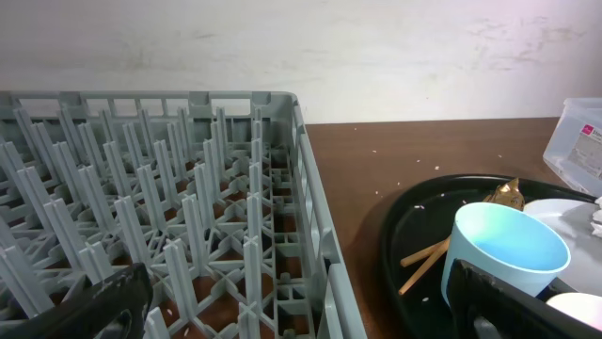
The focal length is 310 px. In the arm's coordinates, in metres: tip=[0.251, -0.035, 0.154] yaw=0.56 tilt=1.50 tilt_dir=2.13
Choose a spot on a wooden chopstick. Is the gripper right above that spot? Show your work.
Wooden chopstick: at (427, 264)
Going straight down, the gripper lands: below the image
Offset right in the image ≈ 0.138 m
Offset up in the image ≈ 0.158 m
Image right, in the arm's axes = (cos(yaw), sin(yaw)) = (cos(0.56), sin(0.56)) = (0.847, 0.531)
Image up, in the arm's axes = (-sin(yaw), cos(yaw)) = (-0.531, 0.847)
Move = offset right × image right + offset up × image up = 0.138 × (0.847, 0.531) + 0.158 × (-0.531, 0.847) = (0.033, 0.207) m
Target = tip + move = (0.251, -0.035) + (0.033, 0.207) = (0.284, 0.172) m
Length of the move = √(0.033² + 0.207²) = 0.210 m
Lined up (within 0.02 m)? 0.210 ≥ 0.02, so no
